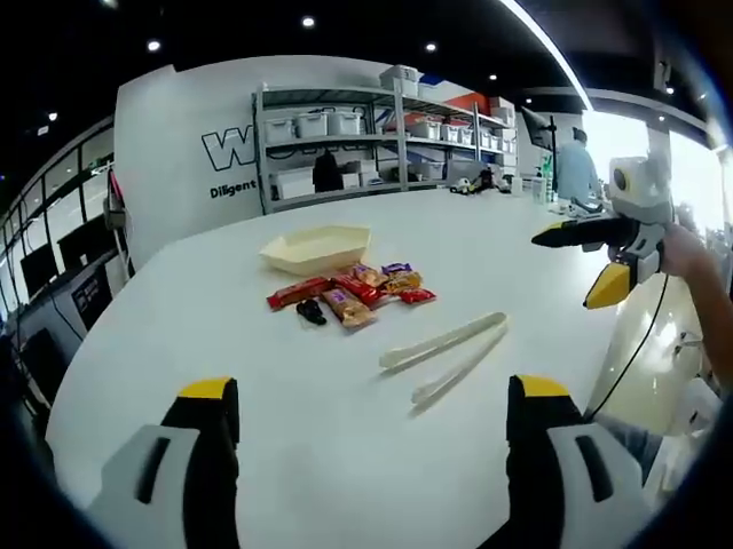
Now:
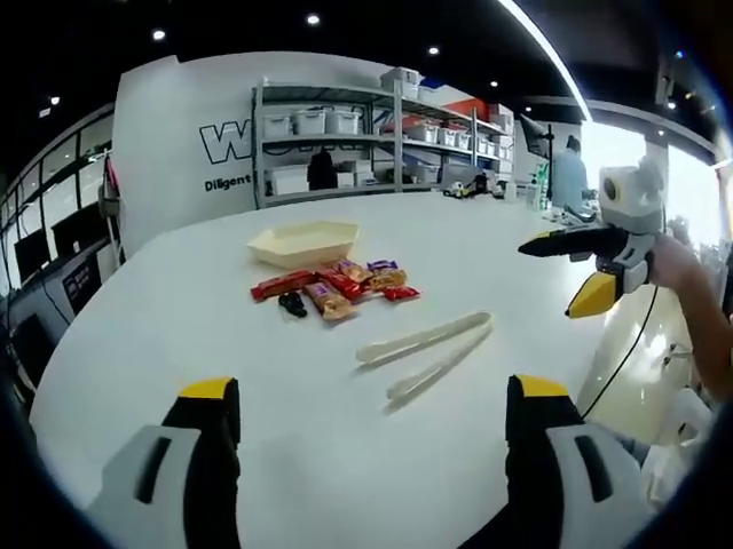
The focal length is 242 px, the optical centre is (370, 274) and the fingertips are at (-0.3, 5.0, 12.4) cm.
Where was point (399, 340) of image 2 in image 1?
[418, 344]
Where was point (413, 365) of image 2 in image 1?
[432, 369]
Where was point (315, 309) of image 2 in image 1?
[334, 316]
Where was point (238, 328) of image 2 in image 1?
[256, 338]
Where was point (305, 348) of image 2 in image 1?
[323, 356]
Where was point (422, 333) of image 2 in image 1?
[439, 337]
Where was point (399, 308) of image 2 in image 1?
[416, 311]
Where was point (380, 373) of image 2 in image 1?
[399, 379]
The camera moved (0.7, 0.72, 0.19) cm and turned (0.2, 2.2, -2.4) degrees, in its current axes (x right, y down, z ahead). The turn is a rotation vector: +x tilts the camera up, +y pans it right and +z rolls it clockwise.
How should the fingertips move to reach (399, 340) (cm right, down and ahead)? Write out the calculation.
Same point in image 1: (418, 344)
Lens distortion: small
Corrected for the turn = (418, 344) rotated by (-0.2, -2.2, 2.4) degrees = (405, 346)
Shift in x = 405 − 399 = 6 px, too small to triangulate
Depth by eye ≈ 20.6 cm
Right of the camera = (x − centre x) × depth ÷ focal length = (399 − 370) × 20.6 ÷ 242 = 2.5 cm
Down from the camera = (y − centre y) × depth ÷ focal length = (340 − 274) × 20.6 ÷ 242 = 5.6 cm
From the fingertips = (right, down, depth) − fingertips = (2.5, 5.6, 20.6) − (-0.3, 5.0, 12.4) = (2.8, 0.6, 8.2) cm
Between the fingers? no
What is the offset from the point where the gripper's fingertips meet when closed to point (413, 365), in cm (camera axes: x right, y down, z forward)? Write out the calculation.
Same point in image 1: (432, 369)
Lens distortion: small
Corrected for the turn = (432, 369) rotated by (-0.2, -2.2, 2.4) degrees = (418, 371)
Shift in y = 371 − 365 = 6 px, too small to triangulate
Depth by eye ≈ 18.5 cm
Right of the camera ≈ 3.5 cm
Down from the camera ≈ 7.4 cm
From the fingertips = (right, down, depth) − fingertips = (3.5, 7.4, 18.5) − (-0.3, 5.0, 12.4) = (3.8, 2.4, 6.1) cm
Between the fingers? no
